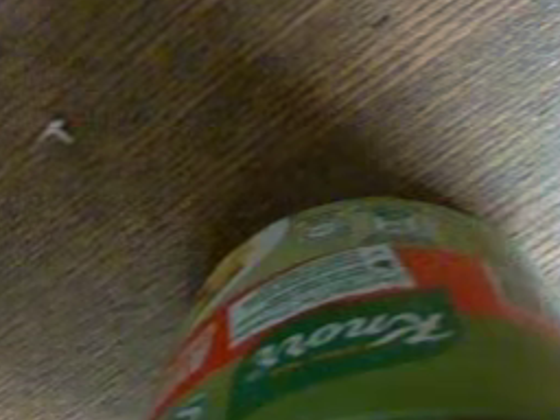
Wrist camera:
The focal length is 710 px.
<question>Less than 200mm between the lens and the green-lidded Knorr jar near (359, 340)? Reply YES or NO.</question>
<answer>YES</answer>
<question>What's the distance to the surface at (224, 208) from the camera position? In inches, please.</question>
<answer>~4.6in</answer>
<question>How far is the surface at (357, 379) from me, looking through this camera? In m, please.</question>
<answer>~0.063m</answer>
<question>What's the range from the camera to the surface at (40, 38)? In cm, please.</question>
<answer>~10.8cm</answer>
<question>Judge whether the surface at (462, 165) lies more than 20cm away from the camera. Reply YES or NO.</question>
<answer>NO</answer>
